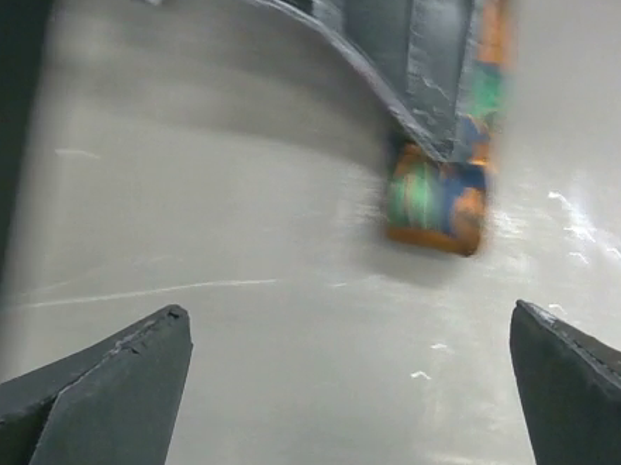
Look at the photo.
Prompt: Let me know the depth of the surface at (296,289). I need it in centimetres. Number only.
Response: 26.5

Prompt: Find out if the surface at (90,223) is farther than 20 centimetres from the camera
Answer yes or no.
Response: yes

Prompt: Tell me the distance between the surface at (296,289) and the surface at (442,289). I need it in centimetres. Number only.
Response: 7.0

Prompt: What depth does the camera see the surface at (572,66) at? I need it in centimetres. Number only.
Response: 28.7

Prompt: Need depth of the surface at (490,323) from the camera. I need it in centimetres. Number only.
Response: 25.5

